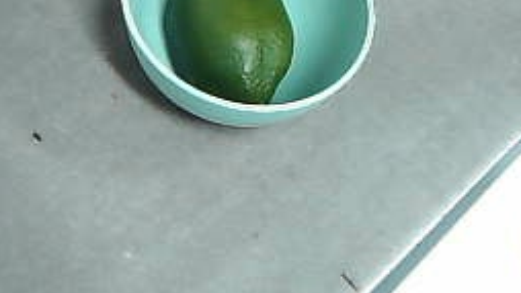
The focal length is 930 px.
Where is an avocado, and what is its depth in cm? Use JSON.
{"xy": [228, 29], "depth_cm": 44.3}
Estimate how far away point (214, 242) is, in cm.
42.5
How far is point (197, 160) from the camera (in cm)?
44.8
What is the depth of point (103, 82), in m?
0.47
